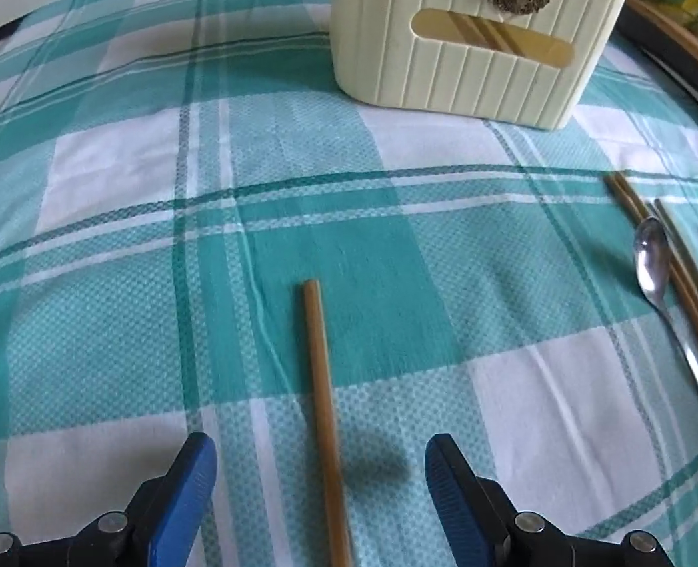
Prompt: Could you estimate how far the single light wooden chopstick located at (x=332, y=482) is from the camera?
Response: About 11.6 cm.

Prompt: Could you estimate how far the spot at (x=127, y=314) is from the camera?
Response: About 14.1 cm.

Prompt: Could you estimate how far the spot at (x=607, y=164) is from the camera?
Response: About 23.3 cm.

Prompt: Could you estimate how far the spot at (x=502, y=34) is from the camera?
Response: About 18.3 cm.

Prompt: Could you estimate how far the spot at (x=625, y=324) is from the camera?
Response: About 16.3 cm.

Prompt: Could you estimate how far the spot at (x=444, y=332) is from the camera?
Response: About 15.0 cm.

